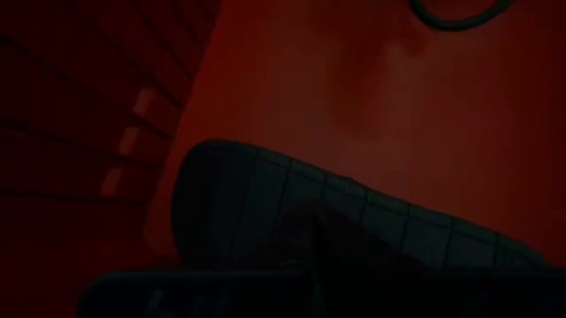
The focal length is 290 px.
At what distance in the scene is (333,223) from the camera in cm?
7.9

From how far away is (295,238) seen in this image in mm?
70

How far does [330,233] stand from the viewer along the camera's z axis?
0.074 metres

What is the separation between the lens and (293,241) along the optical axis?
68mm

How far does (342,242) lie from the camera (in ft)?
0.223

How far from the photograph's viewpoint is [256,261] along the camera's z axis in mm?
61

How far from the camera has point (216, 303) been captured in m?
0.036
